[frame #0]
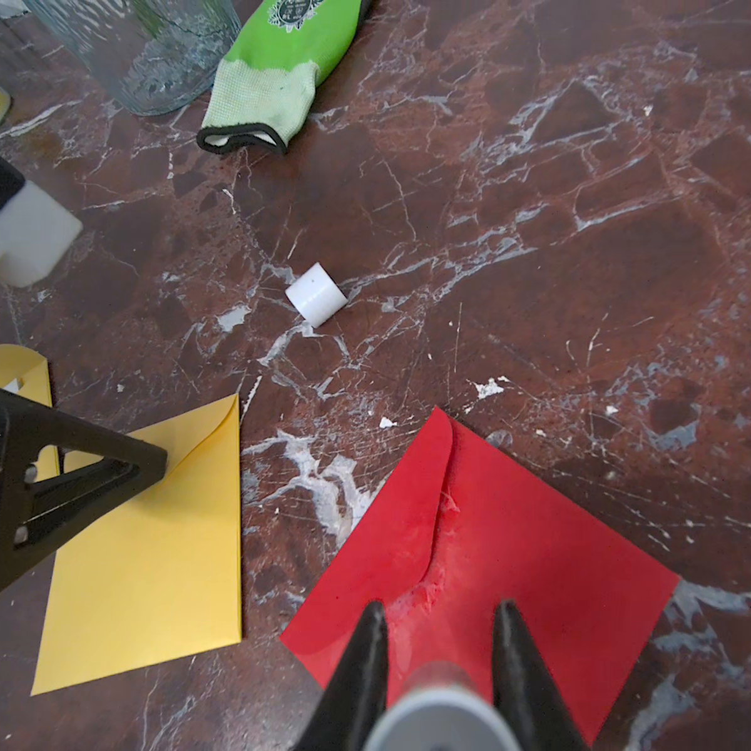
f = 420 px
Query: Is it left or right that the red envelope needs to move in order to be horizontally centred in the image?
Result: left
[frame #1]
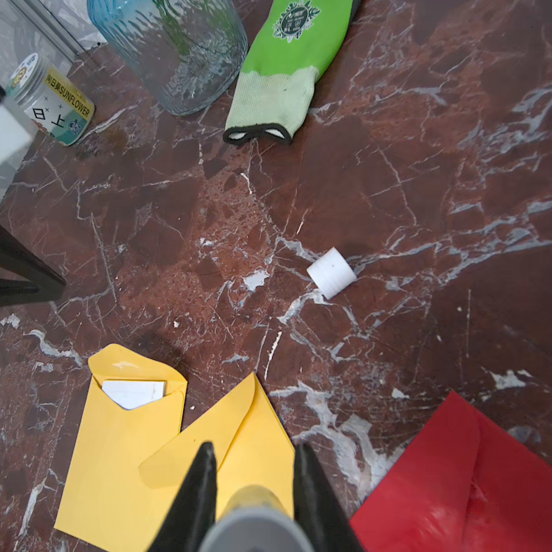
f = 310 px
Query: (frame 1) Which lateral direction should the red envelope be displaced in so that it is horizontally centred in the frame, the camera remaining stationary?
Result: left
